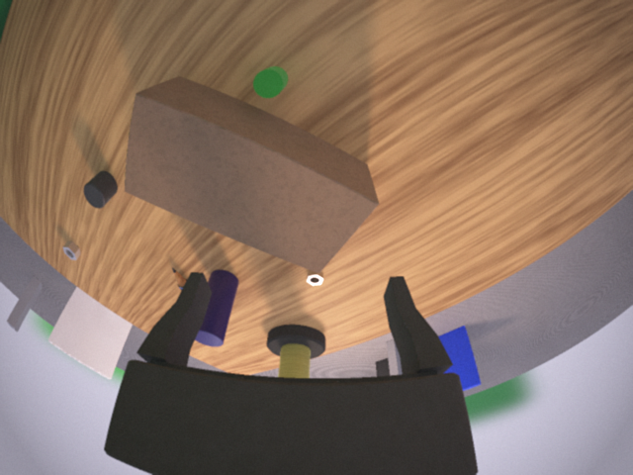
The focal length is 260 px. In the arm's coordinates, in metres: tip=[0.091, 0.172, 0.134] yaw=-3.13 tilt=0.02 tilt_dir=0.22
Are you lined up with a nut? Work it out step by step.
Nut: pixel (315, 279)
Spot straight below the gripper: (301, 232)
Error right in the image: about 0.008 m
Error up in the image: about -0.112 m
Image right, in the arm's axes = (cos(yaw), sin(yaw)) = (cos(-3.13), sin(-3.13)) = (-1.000, -0.012)
Image up, in the arm's axes = (-sin(yaw), cos(yaw)) = (0.012, -1.000)
Move = error right * image right + error up * image up = 0.008 * (-1.000, -0.012) + (-0.112) * (0.012, -1.000) = (-0.009, 0.112) m
Goal = tip + move = (0.091, 0.172) + (-0.009, 0.112) = (0.082, 0.284) m
Distance to move = sqrt((-0.009)^2 + 0.112^2) = 0.112 m
Lined up (within 0.02 m)? 0.112 >= 0.02, so no
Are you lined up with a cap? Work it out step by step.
Cap: pixel (270, 82)
Spot straight below the gripper: (301, 232)
Error right in the image: about -0.020 m
Error up in the image: about 0.089 m
Image right, in the arm's axes = (cos(yaw), sin(yaw)) = (cos(-3.13), sin(-3.13)) = (-1.000, -0.012)
Image up, in the arm's axes = (-sin(yaw), cos(yaw)) = (0.012, -1.000)
Move = error right * image right + error up * image up = -0.020 * (-1.000, -0.012) + 0.089 * (0.012, -1.000) = (0.021, -0.089) m
Goal = tip + move = (0.091, 0.172) + (0.021, -0.089) = (0.112, 0.083) m
Distance to move = sqrt(0.021^2 + (-0.089)^2) = 0.091 m
Lined up (within 0.02 m)? 0.091 >= 0.02, so no
